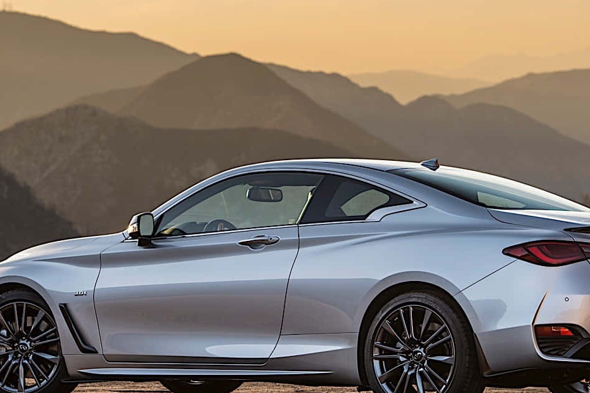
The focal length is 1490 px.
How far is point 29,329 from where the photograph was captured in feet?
36.0

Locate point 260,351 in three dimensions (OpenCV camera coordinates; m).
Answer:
(-0.22, 1.02, 9.82)

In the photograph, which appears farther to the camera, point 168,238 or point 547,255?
point 168,238

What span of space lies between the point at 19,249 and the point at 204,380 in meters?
59.9

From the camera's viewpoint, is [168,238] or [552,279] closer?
[552,279]

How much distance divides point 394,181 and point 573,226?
4.42ft

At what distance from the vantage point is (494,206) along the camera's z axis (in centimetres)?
957

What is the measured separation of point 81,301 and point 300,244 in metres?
1.83

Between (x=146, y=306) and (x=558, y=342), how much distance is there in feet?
9.91

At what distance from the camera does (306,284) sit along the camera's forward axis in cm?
969

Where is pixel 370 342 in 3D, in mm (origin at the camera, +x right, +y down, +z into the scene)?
(476, 922, 9408)

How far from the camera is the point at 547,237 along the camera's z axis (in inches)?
354

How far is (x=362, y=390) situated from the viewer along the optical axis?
10.9 metres

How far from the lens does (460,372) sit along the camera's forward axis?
906 cm

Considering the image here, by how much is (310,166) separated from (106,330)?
1870 mm

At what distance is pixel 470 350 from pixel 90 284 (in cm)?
302

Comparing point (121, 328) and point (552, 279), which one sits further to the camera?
point (121, 328)

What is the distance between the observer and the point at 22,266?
11.0 m

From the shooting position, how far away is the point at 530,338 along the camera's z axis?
8.88 m

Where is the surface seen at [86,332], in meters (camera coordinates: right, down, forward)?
(-1.49, 0.97, 10.65)

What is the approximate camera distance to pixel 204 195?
1058 cm
